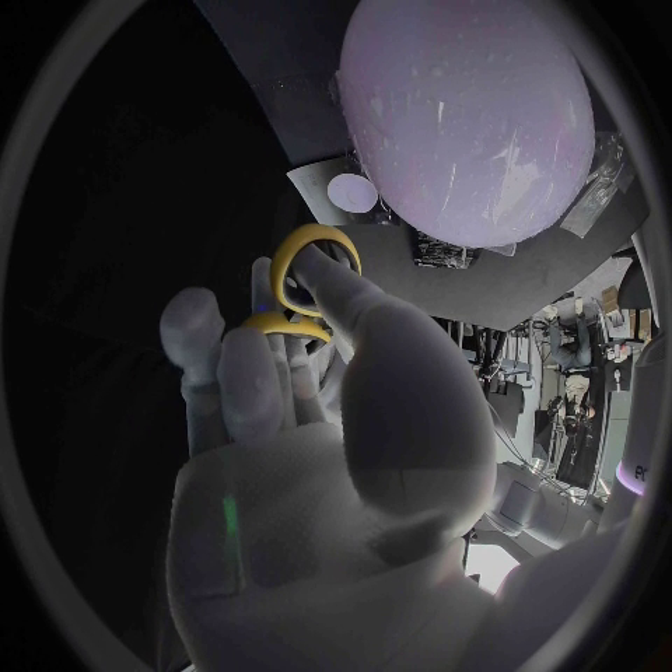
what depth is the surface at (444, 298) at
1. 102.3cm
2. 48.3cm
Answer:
2
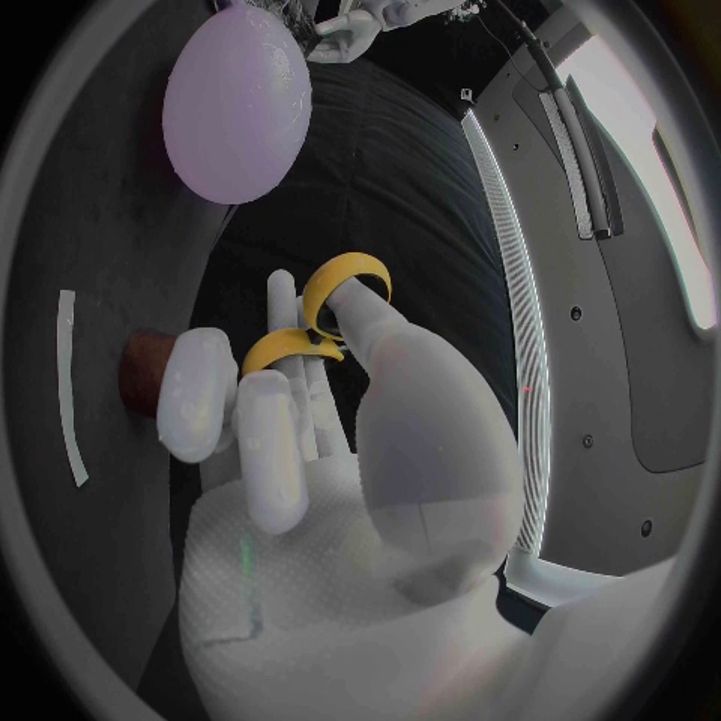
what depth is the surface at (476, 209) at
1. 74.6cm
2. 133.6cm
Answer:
2
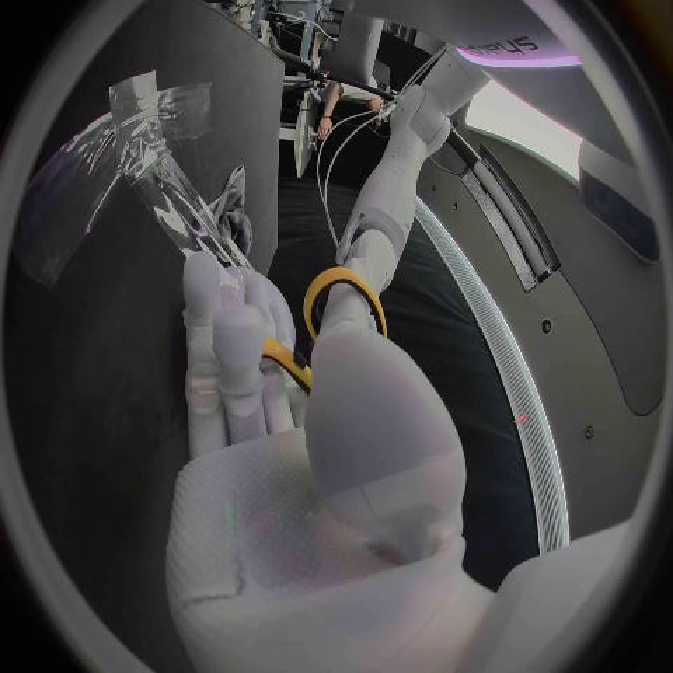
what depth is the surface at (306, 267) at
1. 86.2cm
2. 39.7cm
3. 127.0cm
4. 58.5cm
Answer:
3
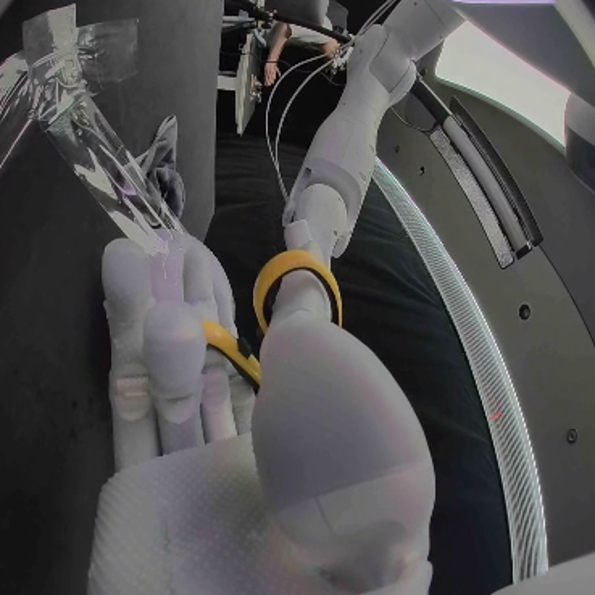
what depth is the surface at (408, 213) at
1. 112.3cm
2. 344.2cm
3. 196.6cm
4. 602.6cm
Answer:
3
